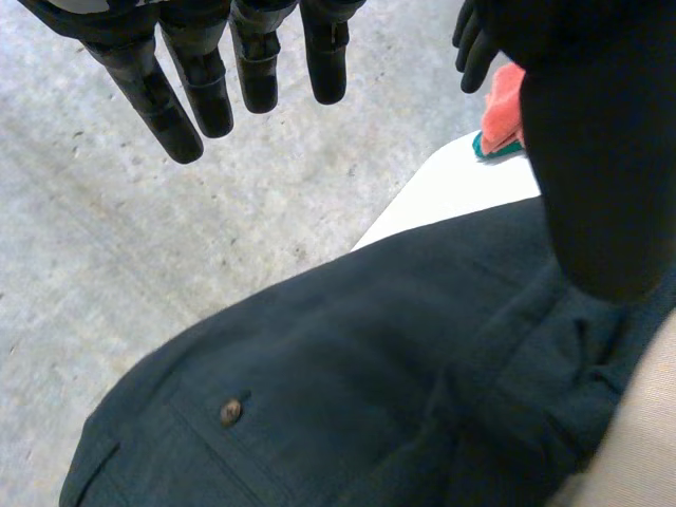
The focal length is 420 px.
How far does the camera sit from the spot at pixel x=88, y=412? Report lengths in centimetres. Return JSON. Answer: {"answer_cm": 54.8}
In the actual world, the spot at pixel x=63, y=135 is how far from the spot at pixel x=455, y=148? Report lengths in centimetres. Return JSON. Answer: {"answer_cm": 68.5}
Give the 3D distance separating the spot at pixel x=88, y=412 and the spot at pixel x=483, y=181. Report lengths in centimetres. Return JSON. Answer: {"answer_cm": 64.2}
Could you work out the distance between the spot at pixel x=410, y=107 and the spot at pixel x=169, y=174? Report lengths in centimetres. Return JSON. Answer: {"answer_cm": 55.4}
